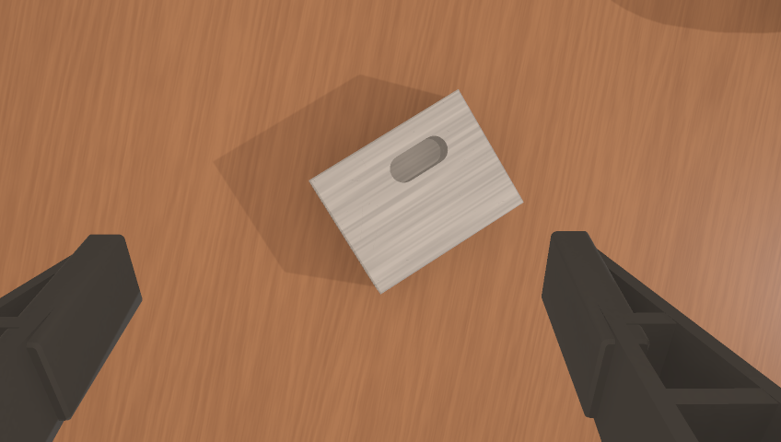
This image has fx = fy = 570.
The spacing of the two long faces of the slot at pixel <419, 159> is 1 centimeter.
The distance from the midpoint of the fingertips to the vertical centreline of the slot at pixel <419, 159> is 4 centimeters.
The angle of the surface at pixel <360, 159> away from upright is 90°.
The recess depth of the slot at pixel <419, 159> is 1 centimeter.
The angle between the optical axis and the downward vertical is 9°.
